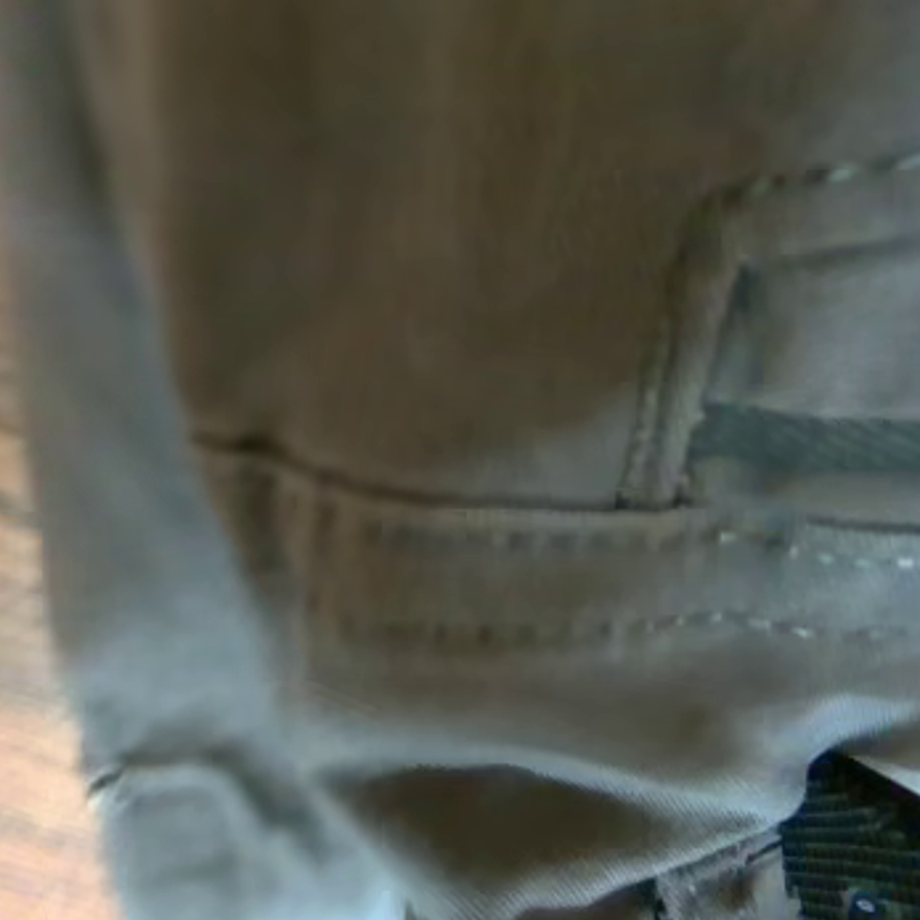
Input: The grey cloth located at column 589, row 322 — depth?
[A] 8.9 cm
[B] 4.6 cm
Output: [A]
Input: Is the grey cloth left or right of the gripper, and by how much?
[A] 2.2 cm to the right
[B] 2.2 cm to the left
Output: [A]
Input: To center the gripper's aim on the grey cloth, which vertical direction in the camera picture?
[A] up
[B] down
Output: [A]
